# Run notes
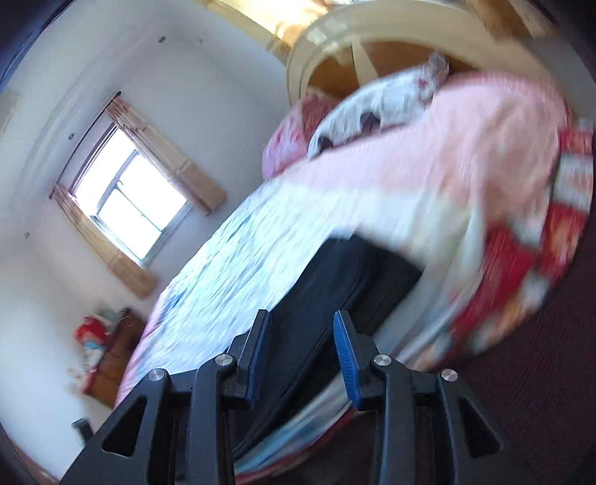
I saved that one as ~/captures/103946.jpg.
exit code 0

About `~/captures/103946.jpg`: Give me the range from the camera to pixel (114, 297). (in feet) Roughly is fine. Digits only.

7

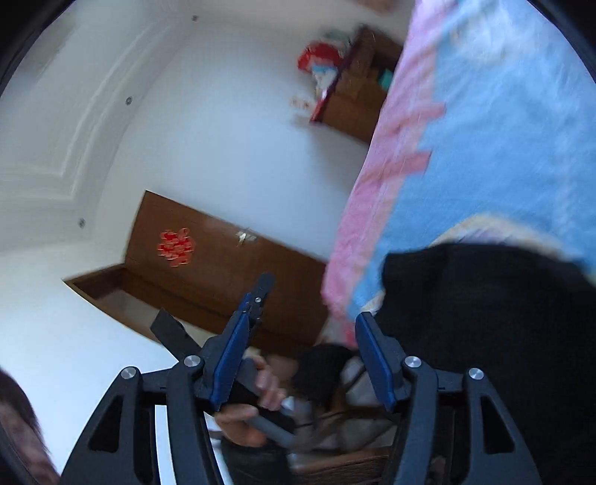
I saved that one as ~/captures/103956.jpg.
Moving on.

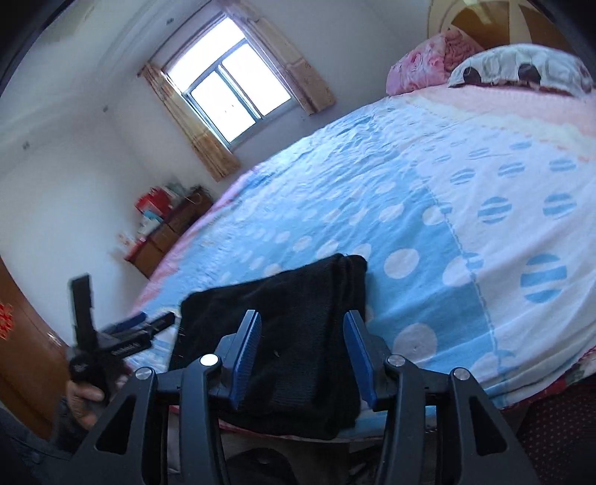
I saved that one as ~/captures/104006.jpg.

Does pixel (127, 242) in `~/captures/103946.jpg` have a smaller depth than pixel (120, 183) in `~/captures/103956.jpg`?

No.

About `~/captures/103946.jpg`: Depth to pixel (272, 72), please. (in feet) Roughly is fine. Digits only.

4

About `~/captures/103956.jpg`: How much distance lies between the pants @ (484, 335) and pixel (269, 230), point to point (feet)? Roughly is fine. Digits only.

6

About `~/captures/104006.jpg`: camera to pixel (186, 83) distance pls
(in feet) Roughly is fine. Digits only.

6

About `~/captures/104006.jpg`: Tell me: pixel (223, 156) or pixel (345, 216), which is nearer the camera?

pixel (345, 216)

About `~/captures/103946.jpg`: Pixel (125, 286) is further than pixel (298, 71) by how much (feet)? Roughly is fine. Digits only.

4

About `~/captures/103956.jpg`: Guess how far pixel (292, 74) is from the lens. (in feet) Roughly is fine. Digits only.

6

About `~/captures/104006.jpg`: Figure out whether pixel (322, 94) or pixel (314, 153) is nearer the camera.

pixel (314, 153)

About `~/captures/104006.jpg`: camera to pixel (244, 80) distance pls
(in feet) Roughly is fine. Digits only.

6

